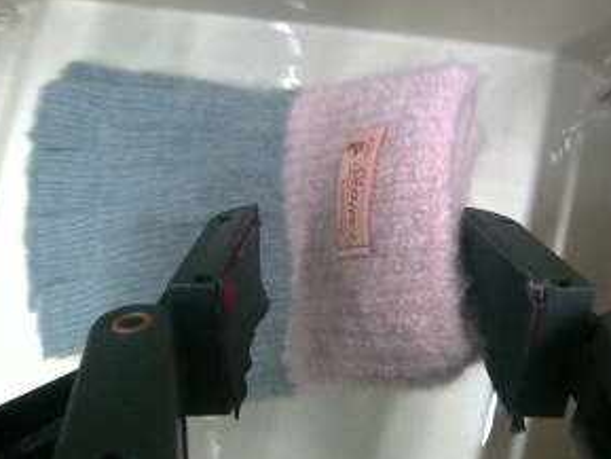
### With the point at column 140, row 428 as zero, what's the depth of the point at column 104, row 132 in millimetres? A rough figure will do. Answer in a sentence.
The point at column 104, row 132 is farther from the camera than the point at column 140, row 428 by 115 millimetres.

### With the point at column 552, row 362 as zero, what's the depth of the point at column 533, row 187 in millimetres? A rough figure will do. Answer in a sentence.
The point at column 533, row 187 is farther from the camera than the point at column 552, row 362 by 76 millimetres.

### Any idea how far the point at column 53, row 339 is from the point at column 533, row 187 in millimetres? A rough figure will do. Answer in a sentence.
In the real scene, the point at column 53, row 339 and the point at column 533, row 187 are separated by 167 millimetres, point to point.

### Estimate depth: the point at column 535, row 451. Answer in millimetres. A rough figure will do. Answer in a sentence.
The point at column 535, row 451 sits 138 millimetres from the camera.

